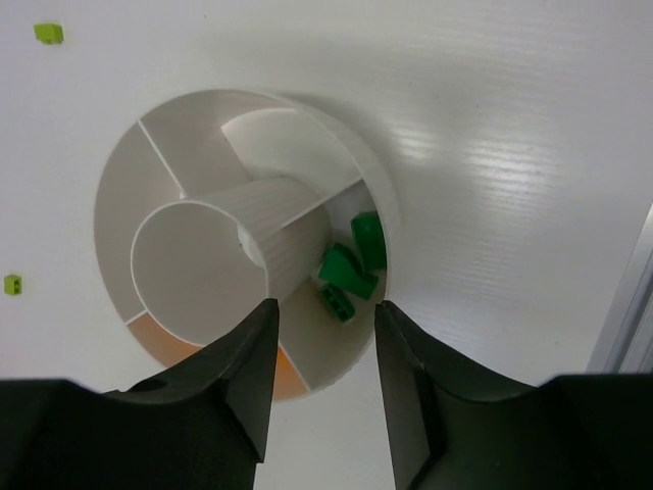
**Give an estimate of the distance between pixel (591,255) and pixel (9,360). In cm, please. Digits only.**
48.9

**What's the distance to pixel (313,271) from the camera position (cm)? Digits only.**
23.8

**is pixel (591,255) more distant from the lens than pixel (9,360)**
nope

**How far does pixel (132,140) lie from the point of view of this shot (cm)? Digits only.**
18.3

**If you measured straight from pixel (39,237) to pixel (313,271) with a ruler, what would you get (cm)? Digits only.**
24.9

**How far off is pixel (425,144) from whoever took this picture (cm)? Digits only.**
23.6

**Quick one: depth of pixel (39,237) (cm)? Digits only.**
32.8

